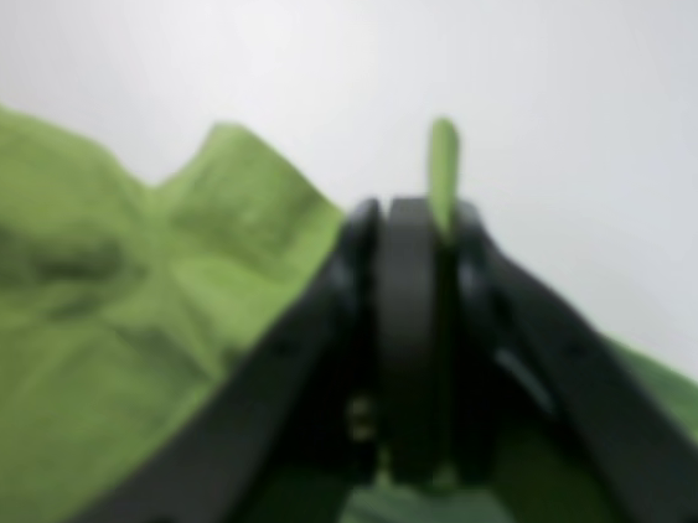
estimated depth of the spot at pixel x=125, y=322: 199 millimetres.
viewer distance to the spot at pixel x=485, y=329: 90 millimetres.
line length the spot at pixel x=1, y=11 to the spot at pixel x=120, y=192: 71 millimetres.
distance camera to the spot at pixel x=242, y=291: 179 millimetres.
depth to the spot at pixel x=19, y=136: 216 millimetres.
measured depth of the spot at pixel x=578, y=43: 184 millimetres.
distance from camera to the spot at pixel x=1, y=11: 225 millimetres.
